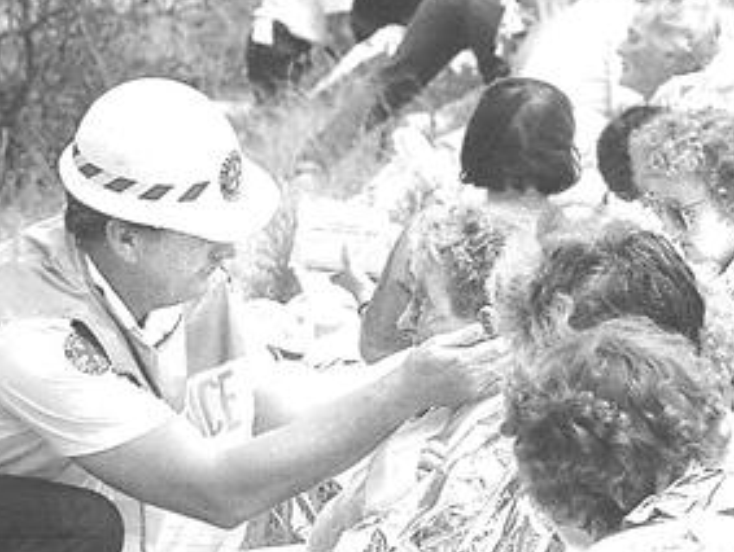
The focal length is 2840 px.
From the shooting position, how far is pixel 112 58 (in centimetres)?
1076

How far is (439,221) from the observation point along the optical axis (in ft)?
14.9

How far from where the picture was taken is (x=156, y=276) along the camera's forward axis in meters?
4.08

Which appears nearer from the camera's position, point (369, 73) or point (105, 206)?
point (105, 206)

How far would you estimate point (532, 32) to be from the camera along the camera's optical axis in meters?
8.62

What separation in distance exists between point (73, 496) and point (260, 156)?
207 inches

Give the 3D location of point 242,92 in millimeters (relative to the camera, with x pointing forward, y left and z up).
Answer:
(11020, 483, 714)

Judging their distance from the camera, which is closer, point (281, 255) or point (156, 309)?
point (156, 309)

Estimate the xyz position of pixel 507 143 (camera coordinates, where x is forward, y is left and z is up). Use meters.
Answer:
(5.82, -0.28, 0.27)

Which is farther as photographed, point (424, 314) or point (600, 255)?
point (424, 314)

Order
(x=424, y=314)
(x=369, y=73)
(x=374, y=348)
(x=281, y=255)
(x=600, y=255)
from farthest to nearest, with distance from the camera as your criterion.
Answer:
(x=369, y=73) → (x=281, y=255) → (x=374, y=348) → (x=424, y=314) → (x=600, y=255)

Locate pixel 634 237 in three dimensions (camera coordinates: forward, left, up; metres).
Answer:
(3.94, -0.37, 0.05)

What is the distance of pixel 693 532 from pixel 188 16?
7979mm

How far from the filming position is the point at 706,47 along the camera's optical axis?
7.24 meters

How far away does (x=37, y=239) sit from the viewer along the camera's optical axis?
4144 millimetres

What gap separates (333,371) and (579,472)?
2047 mm

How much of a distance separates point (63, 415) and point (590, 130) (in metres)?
3.54

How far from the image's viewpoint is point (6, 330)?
4.04 metres

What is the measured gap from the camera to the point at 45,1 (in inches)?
415

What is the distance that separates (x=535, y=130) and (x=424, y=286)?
4.30 ft

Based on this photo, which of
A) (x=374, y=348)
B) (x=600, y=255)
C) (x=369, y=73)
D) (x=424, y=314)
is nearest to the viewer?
(x=600, y=255)

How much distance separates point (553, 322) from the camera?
3.81 metres

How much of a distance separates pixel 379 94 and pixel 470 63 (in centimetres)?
49
